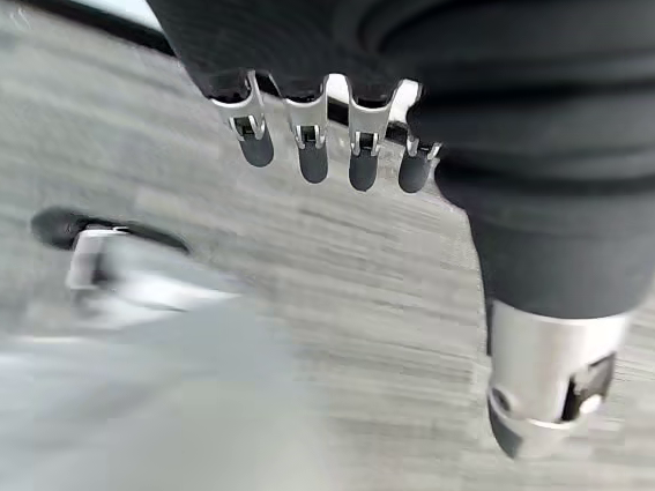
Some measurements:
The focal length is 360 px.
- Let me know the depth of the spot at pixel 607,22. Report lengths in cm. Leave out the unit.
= 4
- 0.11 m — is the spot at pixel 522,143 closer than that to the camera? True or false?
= true
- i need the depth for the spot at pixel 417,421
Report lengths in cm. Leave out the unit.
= 65
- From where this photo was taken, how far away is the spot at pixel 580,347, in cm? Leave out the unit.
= 6
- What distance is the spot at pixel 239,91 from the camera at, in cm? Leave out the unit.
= 13
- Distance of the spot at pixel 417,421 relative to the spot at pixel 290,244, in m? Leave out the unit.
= 0.40
